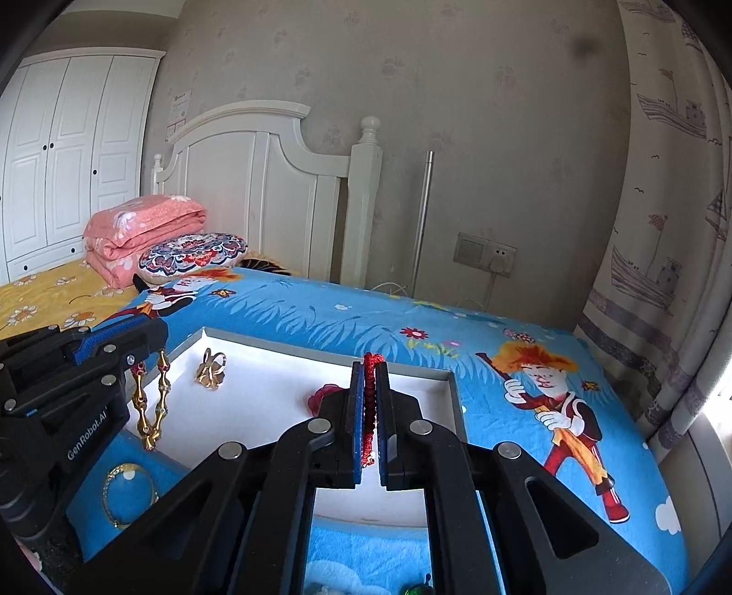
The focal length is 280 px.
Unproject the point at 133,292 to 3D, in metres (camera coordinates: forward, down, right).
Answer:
(0.757, -0.037, -0.843)

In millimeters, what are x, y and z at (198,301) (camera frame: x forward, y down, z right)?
(412, -1, -283)

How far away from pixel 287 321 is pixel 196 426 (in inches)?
8.77

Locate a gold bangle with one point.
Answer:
(128,494)

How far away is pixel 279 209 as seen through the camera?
94.9 cm

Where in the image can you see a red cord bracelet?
[369, 412]

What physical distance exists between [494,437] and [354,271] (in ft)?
2.30

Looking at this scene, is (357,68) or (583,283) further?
(357,68)

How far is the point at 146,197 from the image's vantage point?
1.02m

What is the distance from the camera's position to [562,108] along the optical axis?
1.676 feet

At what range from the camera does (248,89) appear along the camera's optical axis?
90.6cm

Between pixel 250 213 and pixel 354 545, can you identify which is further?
pixel 250 213

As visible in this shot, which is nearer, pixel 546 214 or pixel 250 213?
pixel 546 214

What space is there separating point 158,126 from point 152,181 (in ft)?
1.50

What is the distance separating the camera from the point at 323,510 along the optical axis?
0.16m

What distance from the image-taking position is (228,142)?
3.147ft

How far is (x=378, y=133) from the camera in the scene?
30.22 inches

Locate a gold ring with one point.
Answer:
[212, 369]

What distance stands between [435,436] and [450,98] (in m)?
0.88

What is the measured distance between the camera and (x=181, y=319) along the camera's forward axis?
0.36 m
